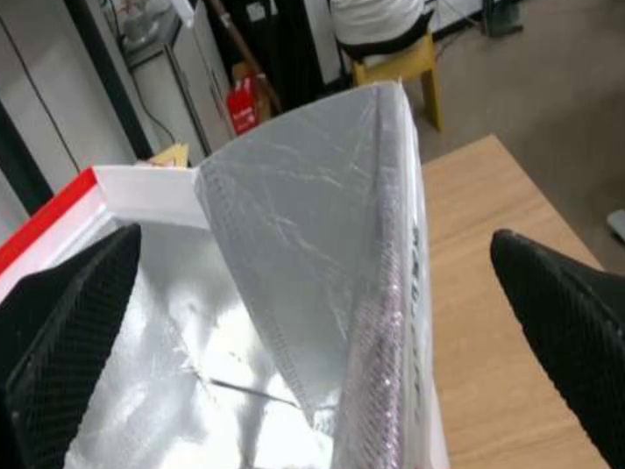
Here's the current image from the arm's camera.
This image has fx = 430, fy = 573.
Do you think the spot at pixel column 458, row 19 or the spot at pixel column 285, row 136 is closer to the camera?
Should be the spot at pixel column 285, row 136.
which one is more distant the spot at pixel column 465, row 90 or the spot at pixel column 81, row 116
That's the spot at pixel column 465, row 90.
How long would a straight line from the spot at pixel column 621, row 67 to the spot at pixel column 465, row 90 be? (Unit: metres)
0.65 m or so.
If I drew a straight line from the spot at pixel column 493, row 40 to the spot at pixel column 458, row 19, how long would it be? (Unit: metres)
About 0.31 m apart.
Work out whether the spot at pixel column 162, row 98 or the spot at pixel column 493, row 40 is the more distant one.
The spot at pixel column 493, row 40, by depth.
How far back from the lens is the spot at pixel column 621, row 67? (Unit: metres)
Its depth is about 1.99 m.
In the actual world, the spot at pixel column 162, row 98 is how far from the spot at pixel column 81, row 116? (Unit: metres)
It's about 0.59 m.
